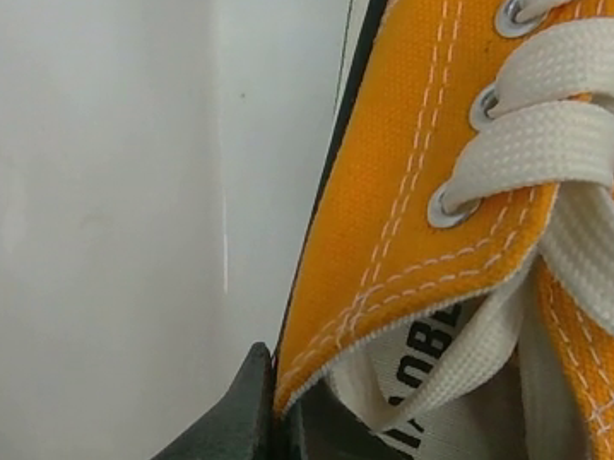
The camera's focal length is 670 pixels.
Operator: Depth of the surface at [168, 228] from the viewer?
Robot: Approximately 211 mm
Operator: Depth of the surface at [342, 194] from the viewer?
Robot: Approximately 106 mm
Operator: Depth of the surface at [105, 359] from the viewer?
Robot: Approximately 168 mm
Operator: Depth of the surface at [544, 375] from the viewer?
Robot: Approximately 110 mm
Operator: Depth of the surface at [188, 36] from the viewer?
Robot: Approximately 238 mm
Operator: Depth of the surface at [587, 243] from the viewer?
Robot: Approximately 96 mm
